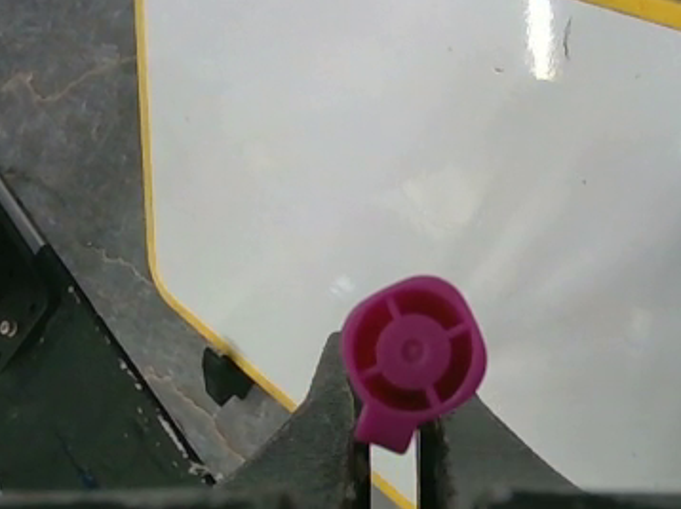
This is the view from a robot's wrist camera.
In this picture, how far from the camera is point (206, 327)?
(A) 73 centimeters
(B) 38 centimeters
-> (B)
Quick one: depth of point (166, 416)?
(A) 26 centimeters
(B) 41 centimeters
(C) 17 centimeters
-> (B)
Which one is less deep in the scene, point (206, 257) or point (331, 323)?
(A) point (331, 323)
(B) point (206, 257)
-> (A)
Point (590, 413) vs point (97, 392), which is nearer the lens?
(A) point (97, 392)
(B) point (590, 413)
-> (B)
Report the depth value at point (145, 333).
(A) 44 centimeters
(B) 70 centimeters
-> (A)
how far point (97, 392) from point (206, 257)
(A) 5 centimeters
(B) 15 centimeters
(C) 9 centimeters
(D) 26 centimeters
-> (B)
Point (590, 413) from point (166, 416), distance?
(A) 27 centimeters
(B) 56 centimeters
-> (A)
